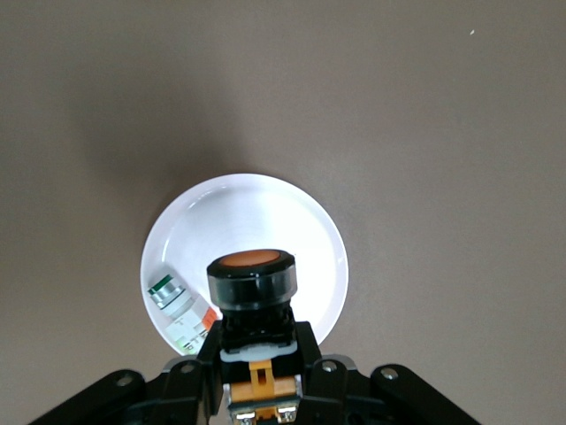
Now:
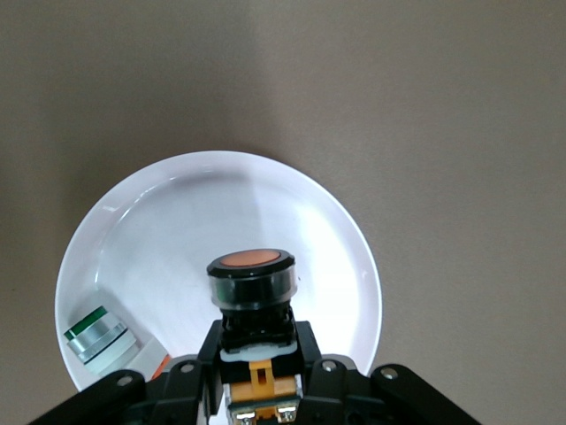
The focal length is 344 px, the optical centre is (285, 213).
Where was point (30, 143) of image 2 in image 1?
[118, 171]
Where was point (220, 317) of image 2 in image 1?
hidden
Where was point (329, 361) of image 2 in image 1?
on the gripper
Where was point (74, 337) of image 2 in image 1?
[155, 293]
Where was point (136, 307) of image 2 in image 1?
[189, 276]
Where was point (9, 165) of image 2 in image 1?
[105, 185]
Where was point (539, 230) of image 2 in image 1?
[456, 219]
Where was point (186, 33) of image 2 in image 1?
[217, 96]
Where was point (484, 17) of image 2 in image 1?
[413, 79]
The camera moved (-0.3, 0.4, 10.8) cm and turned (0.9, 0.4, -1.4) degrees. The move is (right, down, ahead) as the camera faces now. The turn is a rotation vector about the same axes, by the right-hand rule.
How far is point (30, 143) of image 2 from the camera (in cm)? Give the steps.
Match in image 1: (118, 171)
Lens distortion: small
Corrected for the turn = (118, 171) rotated by (-0.9, -0.4, 1.4) degrees = (116, 172)
Disparity in x = 116 − 30 = 86 px
Pixels from centre = 116 − 285 = -169 px
Depth = (focal length × move right − pixels from centre × move ahead) / disparity = (344 × (-0.3) − (-169) × 10.8) / 86 = (-103.2 − (-1825.2)) / 86 = 1722 / 86 = 20.0 cm
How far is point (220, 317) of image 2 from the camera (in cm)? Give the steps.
Match in image 1: hidden, so can't triangulate
Depth by eye ≈ 20.9 cm
